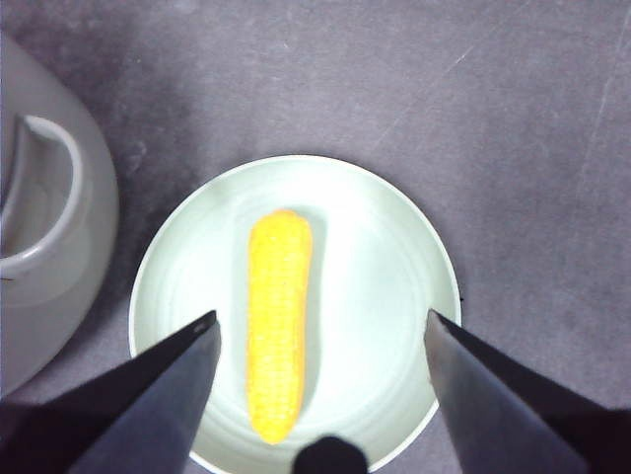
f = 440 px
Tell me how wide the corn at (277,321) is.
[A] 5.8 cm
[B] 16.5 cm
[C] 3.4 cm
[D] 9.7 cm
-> [C]
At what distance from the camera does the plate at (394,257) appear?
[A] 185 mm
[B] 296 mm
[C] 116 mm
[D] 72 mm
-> [B]
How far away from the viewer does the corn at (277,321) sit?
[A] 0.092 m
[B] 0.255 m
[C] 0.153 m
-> [B]
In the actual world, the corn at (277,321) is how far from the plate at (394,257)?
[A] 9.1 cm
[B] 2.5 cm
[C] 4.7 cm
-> [A]
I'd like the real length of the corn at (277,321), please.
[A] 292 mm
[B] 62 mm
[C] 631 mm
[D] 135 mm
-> [D]
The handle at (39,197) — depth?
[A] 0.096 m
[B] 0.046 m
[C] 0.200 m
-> [C]
